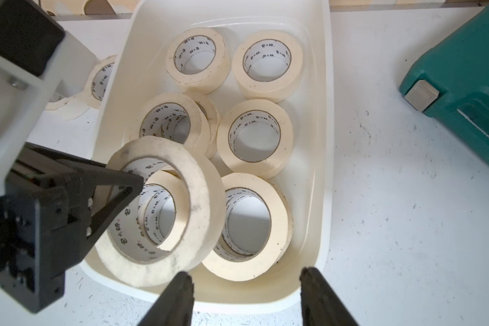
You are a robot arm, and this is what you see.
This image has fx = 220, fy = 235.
With the gripper at the image centre, which of its sides is less likely to bump the teal tool case seen at (477, 82), right or left?
A. left
B. right
=> A.
Within the frame, could more equal-width items be lined up side by side to the left of the teal tool case seen at (477, 82) than to its right?
A. no
B. yes
=> B.
